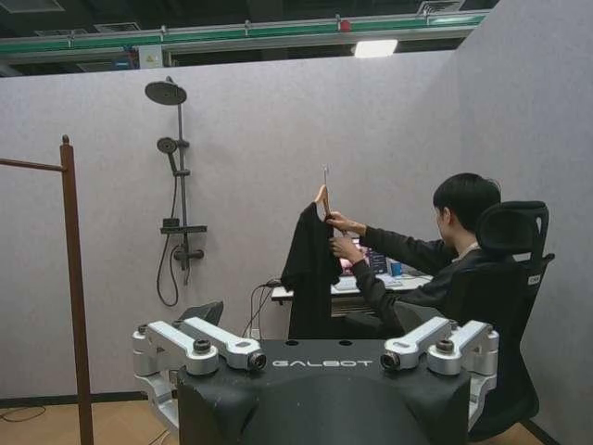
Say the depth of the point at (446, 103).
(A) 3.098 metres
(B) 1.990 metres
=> (B) 1.990 metres
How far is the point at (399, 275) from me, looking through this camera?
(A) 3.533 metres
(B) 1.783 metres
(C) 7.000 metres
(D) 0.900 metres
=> (B) 1.783 metres
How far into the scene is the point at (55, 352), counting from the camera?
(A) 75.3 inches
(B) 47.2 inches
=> (A) 75.3 inches
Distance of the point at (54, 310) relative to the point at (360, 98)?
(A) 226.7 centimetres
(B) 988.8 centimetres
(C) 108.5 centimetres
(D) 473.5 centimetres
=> (A) 226.7 centimetres
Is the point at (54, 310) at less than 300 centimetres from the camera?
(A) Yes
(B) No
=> (A) Yes
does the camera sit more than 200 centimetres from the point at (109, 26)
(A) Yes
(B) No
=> (A) Yes
